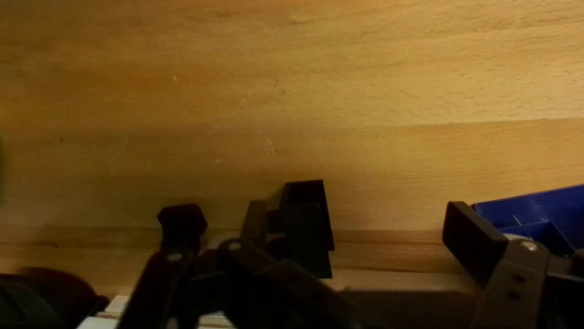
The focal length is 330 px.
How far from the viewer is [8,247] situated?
1.249ft

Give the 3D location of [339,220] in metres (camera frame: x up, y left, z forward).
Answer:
(-0.046, -0.039, 0.288)

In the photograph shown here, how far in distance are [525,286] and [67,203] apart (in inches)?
14.68

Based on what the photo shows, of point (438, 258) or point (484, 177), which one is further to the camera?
point (438, 258)

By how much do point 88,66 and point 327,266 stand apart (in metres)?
0.241

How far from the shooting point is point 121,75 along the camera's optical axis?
253mm

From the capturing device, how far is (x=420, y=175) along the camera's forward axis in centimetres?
25.5

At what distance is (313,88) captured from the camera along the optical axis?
235mm

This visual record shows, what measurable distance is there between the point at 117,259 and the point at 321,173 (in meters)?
0.250

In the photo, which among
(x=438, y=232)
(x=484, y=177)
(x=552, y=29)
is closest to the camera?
(x=552, y=29)

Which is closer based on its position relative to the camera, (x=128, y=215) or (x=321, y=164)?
(x=321, y=164)

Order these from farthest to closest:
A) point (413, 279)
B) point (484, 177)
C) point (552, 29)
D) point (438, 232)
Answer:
point (413, 279), point (438, 232), point (484, 177), point (552, 29)

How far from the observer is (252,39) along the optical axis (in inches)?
8.88

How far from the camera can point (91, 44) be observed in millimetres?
245

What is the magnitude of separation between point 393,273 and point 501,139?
15.0 cm

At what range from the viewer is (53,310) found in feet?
1.115

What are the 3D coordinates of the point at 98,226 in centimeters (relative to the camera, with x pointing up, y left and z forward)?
(-6.1, 19.8, 33.9)

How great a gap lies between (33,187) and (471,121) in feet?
1.281

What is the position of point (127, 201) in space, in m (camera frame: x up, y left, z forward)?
(-0.033, 0.156, 0.316)

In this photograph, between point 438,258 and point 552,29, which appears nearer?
point 552,29

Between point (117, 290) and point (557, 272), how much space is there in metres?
0.414

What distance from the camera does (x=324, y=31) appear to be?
8.50 inches

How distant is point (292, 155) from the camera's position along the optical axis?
263 millimetres
